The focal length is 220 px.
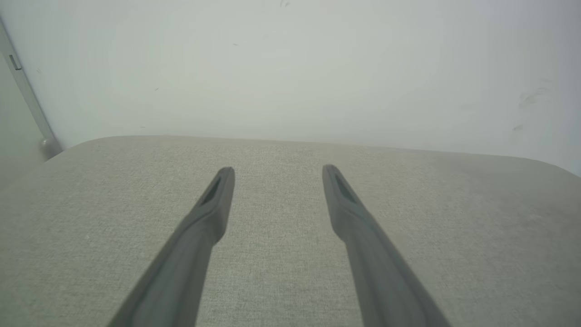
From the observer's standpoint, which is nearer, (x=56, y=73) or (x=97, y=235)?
(x=97, y=235)

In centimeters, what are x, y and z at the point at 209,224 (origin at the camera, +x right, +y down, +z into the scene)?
(-2.8, 2.4, 7.7)

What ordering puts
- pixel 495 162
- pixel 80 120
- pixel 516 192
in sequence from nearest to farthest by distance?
pixel 516 192 < pixel 495 162 < pixel 80 120

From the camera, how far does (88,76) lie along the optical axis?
562 millimetres

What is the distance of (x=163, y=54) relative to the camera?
538 millimetres

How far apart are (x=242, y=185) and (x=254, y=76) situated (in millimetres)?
345

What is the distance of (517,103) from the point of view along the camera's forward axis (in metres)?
0.616

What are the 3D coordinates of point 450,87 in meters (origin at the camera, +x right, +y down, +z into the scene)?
(0.437, -0.183, 0.591)

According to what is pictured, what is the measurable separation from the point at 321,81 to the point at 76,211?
530 millimetres

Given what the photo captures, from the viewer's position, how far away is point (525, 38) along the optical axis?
530mm

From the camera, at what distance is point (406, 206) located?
0.302 metres

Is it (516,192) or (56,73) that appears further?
(56,73)

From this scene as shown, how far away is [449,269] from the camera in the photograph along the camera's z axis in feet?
0.745

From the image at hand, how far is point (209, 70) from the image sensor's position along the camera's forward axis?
0.558m

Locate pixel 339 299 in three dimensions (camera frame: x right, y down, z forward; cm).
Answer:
(4.5, 12.9, 19.6)

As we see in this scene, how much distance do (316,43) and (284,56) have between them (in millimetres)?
82

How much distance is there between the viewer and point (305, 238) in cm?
24.8

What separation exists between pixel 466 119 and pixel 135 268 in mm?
820

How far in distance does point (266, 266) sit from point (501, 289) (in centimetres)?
23.8

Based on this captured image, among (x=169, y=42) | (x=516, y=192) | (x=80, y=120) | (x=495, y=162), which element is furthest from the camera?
(x=80, y=120)

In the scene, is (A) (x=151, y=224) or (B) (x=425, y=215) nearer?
(A) (x=151, y=224)

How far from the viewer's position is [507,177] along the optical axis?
0.395 metres

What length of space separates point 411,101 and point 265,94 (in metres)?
0.400
